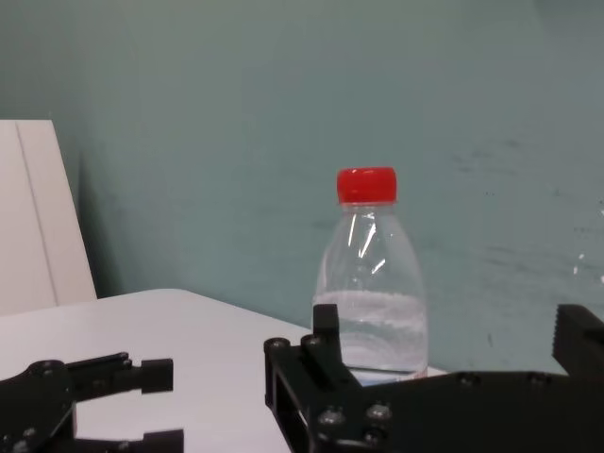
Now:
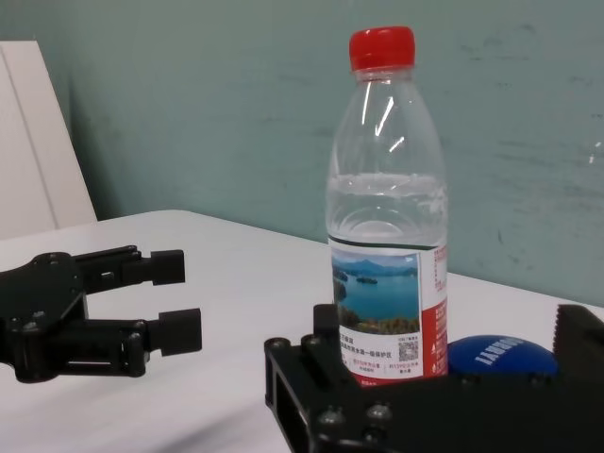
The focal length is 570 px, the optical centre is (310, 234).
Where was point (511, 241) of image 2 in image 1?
[500, 344]
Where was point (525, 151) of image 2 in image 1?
[512, 258]
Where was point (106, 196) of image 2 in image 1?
[107, 269]
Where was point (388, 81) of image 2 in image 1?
[371, 214]
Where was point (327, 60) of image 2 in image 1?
[325, 159]
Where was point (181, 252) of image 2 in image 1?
[171, 361]
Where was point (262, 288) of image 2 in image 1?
[253, 381]
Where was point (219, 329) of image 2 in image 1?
[206, 427]
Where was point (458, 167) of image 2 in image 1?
[448, 268]
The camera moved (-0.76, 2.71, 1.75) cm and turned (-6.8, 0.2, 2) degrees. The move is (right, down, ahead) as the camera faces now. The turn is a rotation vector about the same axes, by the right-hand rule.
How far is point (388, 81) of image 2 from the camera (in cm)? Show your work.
Match in image 1: (371, 214)
Lens distortion: small
Corrected for the turn = (371, 214) rotated by (6.8, -0.2, -2) degrees = (368, 144)
Disparity in y = 144 - 81 = 63 px
Pixels from centre = 144 - 234 = -90 px
Depth = (focal length * move down - pixels from centre * move ahead) / disparity = (570 * 2.71 - (-90) * 1.75) / 63 = (1544.7 - (-157.5)) / 63 = 1702.2 / 63 = 27.0 cm
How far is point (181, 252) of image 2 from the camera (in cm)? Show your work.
Match in image 1: (171, 361)
Lens distortion: small
Corrected for the turn = (171, 361) rotated by (6.8, -0.2, -2) degrees = (175, 296)
Disparity in y = 296 - 252 = 44 px
Pixels from centre = 296 - 234 = 62 px
Depth = (focal length * move down - pixels from centre * move ahead) / disparity = (570 * 2.71 - 62 * 1.75) / 44 = (1544.7 - 108.5) / 44 = 1436.2 / 44 = 32.6 cm
